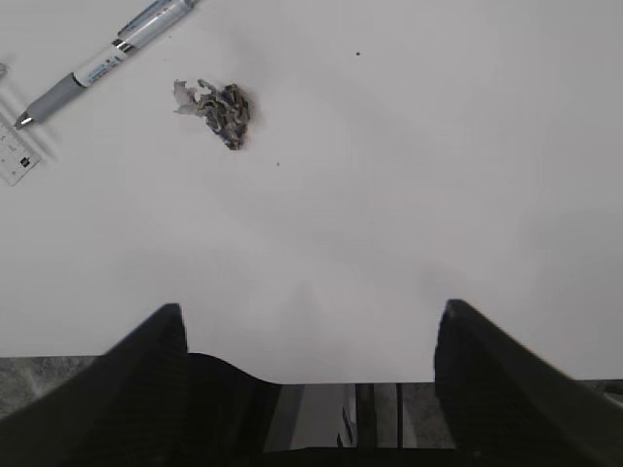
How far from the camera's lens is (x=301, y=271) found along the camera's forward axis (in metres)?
0.31

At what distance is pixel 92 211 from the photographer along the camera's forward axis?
31.9 centimetres

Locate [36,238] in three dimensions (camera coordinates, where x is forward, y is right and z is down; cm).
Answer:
(32.7, -18.8, 1.6)

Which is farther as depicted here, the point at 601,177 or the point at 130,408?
the point at 601,177

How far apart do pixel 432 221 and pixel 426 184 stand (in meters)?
0.02

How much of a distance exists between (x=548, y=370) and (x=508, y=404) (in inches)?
0.41

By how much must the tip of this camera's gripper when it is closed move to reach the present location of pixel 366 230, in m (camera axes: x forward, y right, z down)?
(0.181, 0.035, -0.016)

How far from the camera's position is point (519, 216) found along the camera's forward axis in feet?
0.95

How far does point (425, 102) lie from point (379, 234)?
0.279ft

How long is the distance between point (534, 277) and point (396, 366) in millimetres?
104

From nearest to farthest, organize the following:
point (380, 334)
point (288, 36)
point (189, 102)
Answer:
1. point (189, 102)
2. point (288, 36)
3. point (380, 334)

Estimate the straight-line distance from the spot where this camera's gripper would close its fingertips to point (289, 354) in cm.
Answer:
21.4

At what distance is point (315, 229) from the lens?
0.30 m

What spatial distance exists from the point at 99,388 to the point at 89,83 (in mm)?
263

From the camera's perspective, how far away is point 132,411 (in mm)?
86

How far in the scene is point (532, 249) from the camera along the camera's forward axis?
0.960 feet

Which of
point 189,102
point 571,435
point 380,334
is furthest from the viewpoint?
point 380,334

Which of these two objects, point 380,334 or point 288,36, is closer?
point 288,36

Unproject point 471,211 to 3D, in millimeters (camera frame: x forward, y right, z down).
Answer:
(292, 97, -2)

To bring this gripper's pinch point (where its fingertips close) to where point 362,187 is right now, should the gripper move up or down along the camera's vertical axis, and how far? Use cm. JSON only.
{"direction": "up", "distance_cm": 4.3}

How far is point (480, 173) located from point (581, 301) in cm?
10.1

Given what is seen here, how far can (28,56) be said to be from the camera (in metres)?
0.30

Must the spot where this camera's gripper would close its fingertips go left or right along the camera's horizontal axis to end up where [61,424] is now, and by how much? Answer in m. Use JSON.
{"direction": "left", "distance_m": 0.035}

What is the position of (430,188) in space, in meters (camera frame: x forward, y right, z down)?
(0.293, 0.072, -0.017)

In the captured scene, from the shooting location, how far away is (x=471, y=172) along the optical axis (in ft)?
0.94

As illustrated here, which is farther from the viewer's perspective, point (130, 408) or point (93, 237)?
point (93, 237)

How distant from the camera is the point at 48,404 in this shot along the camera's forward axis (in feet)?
0.25
